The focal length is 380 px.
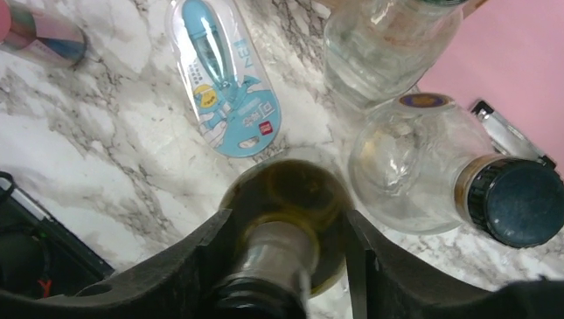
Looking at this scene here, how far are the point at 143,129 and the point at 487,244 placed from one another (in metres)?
0.359

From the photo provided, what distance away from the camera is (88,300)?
65mm

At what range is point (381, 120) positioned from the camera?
0.222 m

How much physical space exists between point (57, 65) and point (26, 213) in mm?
158

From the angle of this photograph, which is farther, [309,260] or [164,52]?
[164,52]

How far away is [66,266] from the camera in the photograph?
1.312 ft

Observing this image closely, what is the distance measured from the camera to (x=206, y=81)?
37.4 cm

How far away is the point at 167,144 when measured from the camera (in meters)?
0.385

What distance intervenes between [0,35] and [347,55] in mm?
262

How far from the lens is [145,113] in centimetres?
38.5

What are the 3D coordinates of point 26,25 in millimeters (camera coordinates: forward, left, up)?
(311, 200, 105)

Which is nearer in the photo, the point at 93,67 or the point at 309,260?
the point at 309,260

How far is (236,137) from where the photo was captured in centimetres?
37.4

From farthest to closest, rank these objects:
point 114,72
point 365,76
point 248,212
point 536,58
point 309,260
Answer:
point 114,72 > point 536,58 > point 365,76 > point 248,212 > point 309,260

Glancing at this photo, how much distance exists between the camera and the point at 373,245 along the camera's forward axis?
10.1 centimetres

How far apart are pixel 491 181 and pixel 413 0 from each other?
0.061 meters

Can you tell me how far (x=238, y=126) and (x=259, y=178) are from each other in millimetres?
202

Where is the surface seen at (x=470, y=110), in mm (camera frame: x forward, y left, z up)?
(347, -178, 46)

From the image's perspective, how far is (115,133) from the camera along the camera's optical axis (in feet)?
1.280

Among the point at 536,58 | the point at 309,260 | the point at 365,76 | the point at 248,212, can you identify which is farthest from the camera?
the point at 536,58

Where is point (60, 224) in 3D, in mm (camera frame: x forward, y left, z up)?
(407, 231, -68)

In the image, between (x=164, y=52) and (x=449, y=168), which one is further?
(x=164, y=52)

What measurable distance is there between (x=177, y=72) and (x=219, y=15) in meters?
0.068
